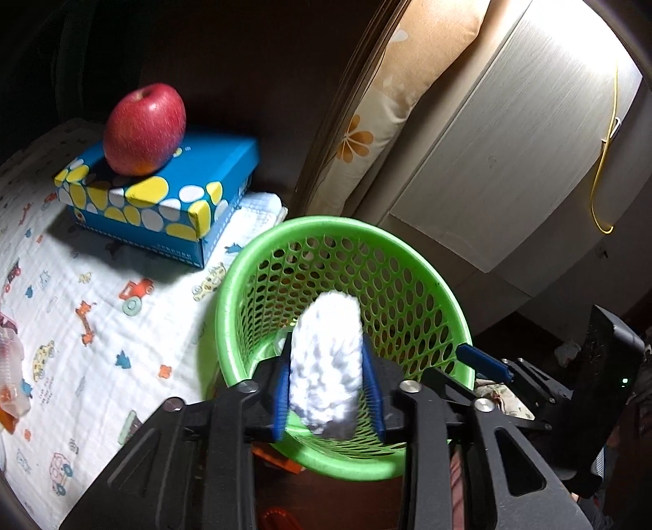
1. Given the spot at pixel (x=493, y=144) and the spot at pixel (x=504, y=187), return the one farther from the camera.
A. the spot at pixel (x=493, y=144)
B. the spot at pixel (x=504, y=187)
B
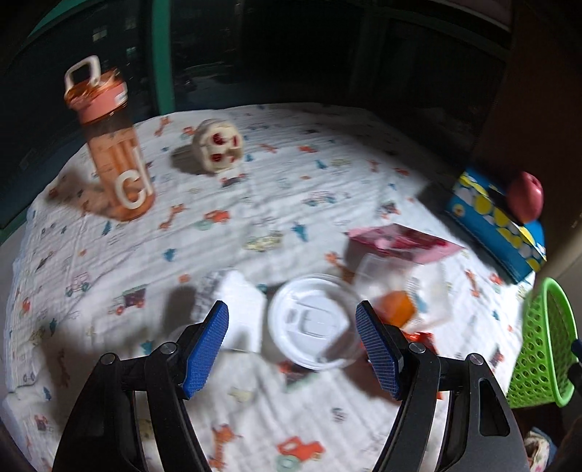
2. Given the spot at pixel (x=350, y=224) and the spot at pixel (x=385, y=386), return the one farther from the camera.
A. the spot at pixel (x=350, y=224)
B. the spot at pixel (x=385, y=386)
A
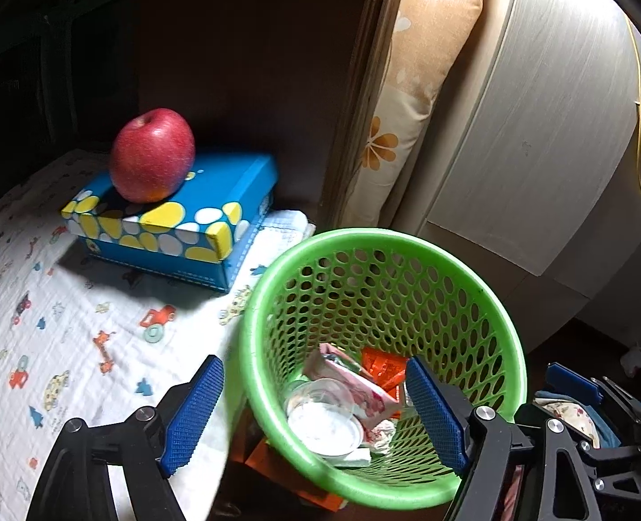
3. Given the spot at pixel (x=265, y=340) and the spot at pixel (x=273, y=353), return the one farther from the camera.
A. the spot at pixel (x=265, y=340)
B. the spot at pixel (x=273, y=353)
B
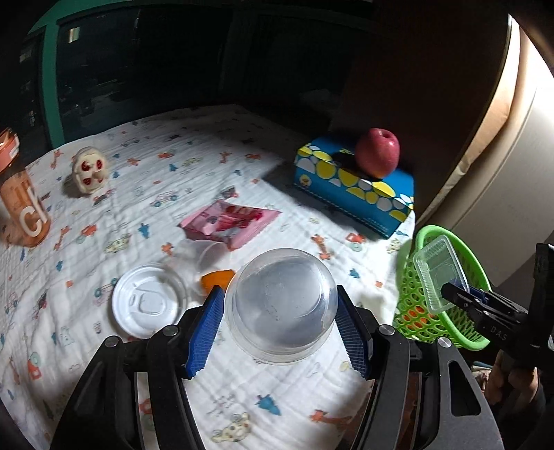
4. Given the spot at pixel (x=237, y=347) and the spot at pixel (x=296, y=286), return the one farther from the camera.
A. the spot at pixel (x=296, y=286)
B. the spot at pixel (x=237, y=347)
B
